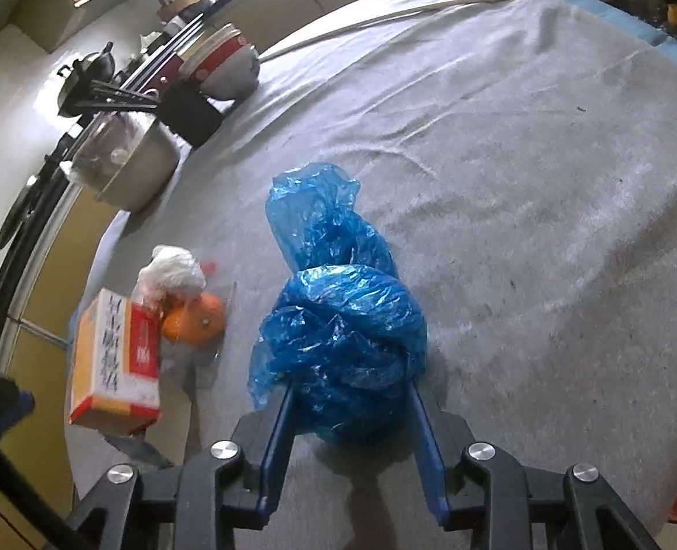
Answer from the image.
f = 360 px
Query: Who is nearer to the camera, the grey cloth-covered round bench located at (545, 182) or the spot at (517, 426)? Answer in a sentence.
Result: Of the grey cloth-covered round bench located at (545, 182) and the spot at (517, 426), the one in front from the camera's view is the spot at (517, 426).
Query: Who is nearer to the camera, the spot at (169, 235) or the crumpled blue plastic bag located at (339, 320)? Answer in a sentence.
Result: Of the spot at (169, 235) and the crumpled blue plastic bag located at (339, 320), the one in front from the camera's view is the crumpled blue plastic bag located at (339, 320).
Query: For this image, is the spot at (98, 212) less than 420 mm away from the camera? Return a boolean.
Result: false
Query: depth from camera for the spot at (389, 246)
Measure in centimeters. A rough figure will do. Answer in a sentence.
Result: The estimated depth of the spot at (389, 246) from the camera is 20 cm.
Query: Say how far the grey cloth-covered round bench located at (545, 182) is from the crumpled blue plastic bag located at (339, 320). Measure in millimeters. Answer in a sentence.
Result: Going straight from the grey cloth-covered round bench located at (545, 182) to the crumpled blue plastic bag located at (339, 320) covers 135 mm.
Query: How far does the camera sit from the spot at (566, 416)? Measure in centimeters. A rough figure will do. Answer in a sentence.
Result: From the viewpoint of this photo, the spot at (566, 416) is 11 cm away.
